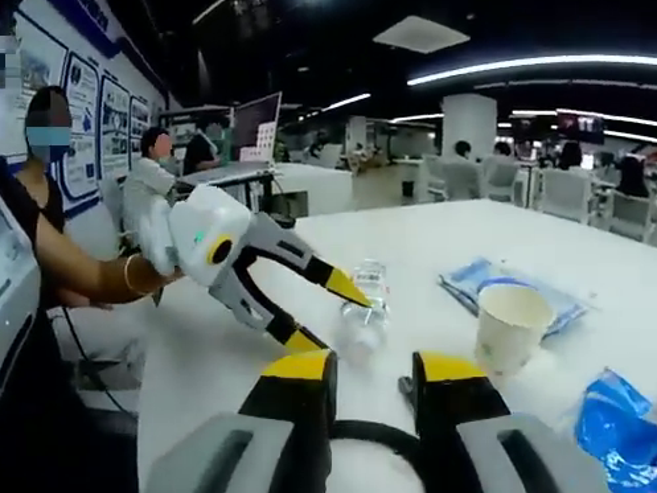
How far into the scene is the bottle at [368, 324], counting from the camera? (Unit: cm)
27.2
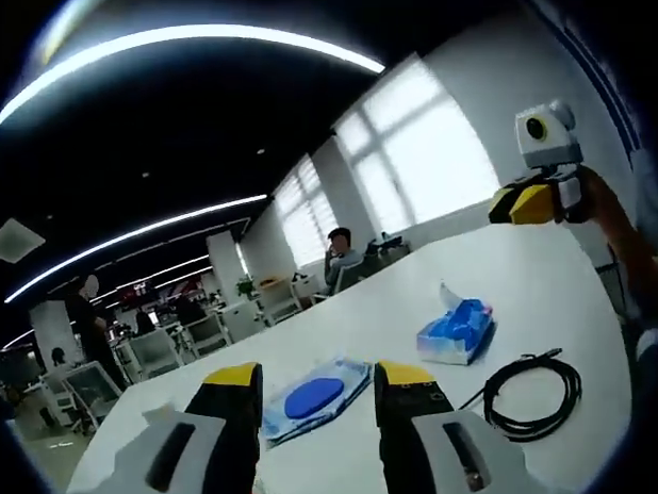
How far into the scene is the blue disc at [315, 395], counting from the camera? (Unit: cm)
31.6
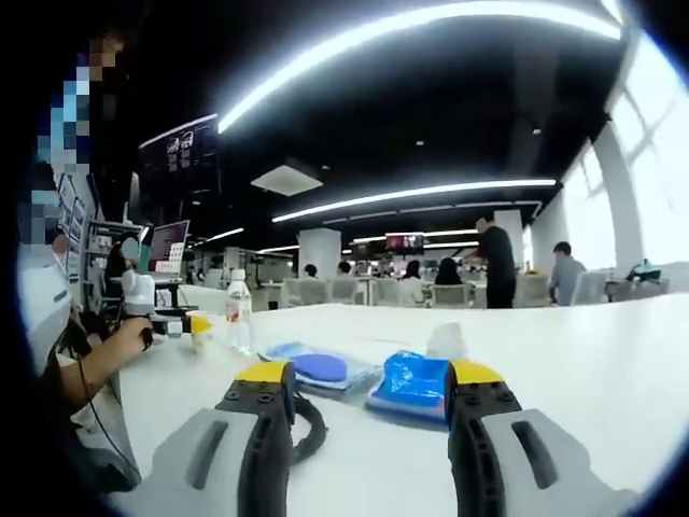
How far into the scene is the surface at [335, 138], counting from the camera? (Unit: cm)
295.5
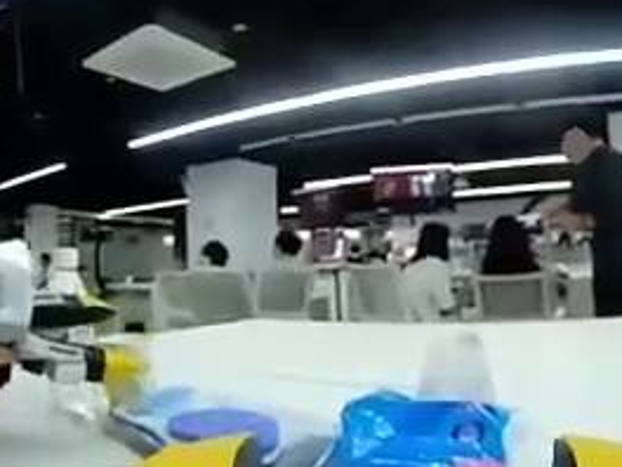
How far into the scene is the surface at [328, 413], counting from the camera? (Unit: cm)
50.4
